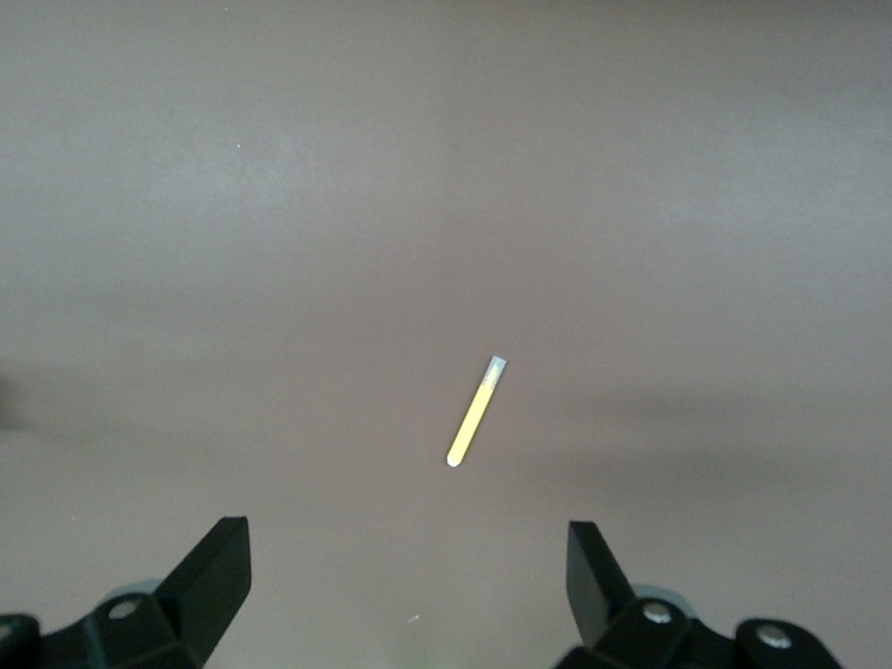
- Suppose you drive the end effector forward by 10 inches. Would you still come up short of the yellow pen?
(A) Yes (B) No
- (A)
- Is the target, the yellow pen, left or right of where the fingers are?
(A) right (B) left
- (A)
